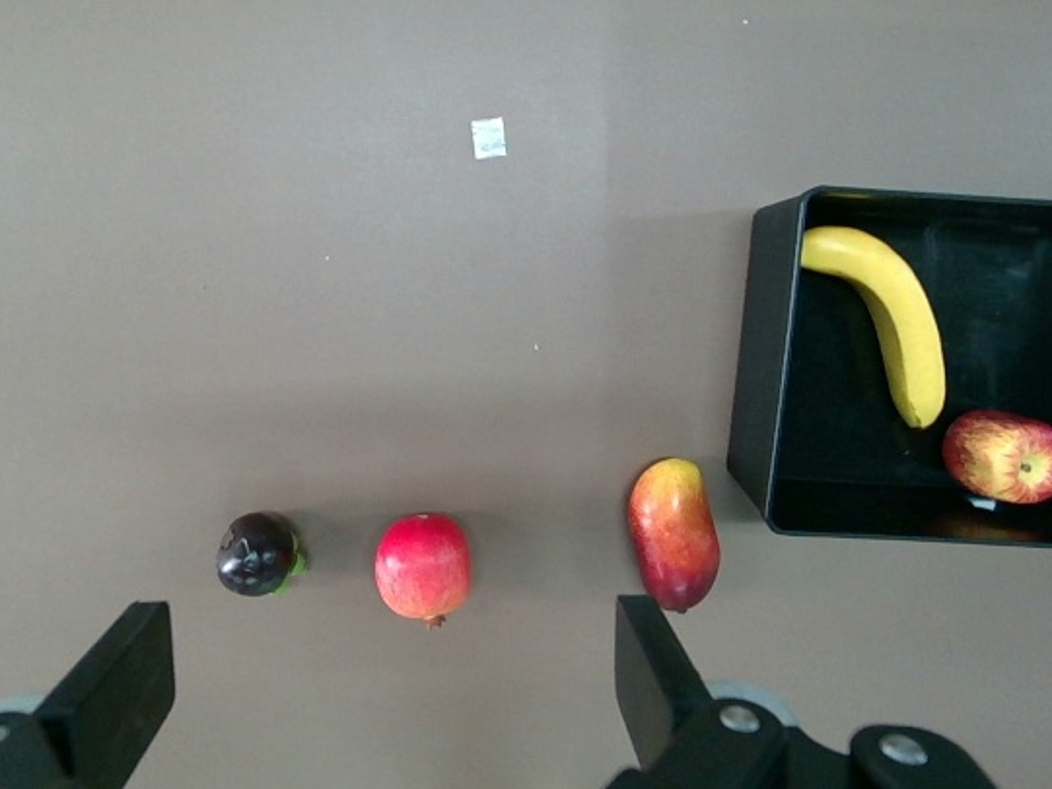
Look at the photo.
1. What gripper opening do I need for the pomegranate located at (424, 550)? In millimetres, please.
73 millimetres.
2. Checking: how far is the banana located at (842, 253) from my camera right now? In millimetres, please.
556 millimetres.
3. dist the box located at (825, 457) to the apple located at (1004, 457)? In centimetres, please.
12.0 centimetres.
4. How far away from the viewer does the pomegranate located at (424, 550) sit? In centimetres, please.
56.6 centimetres.
